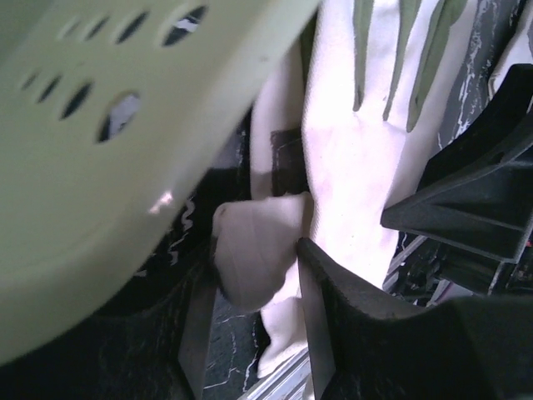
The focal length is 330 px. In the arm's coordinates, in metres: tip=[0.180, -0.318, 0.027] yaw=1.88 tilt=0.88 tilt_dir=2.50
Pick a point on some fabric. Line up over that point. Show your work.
Fabric: at (393, 75)
Where the gripper would land: (258, 243)
Offset right in the image ≈ 0.091 m
Offset up in the image ≈ 0.071 m
Image right, in the arm's axes = (cos(yaw), sin(yaw)) = (cos(1.88), sin(1.88)) = (-0.304, 0.953)
Image up, in the arm's axes = (-sin(yaw), cos(yaw)) = (-0.953, -0.304)
Move = offset right × image right + offset up × image up = 0.091 × (-0.304, 0.953) + 0.071 × (-0.953, -0.304) = (-0.095, 0.065) m
Target = tip + move = (0.180, -0.318) + (-0.095, 0.065) = (0.085, -0.253) m
Length of the move = √((-0.095)² + 0.065²) = 0.115 m
Lined up already (within 0.02 m)? 0.115 ≥ 0.02, so no
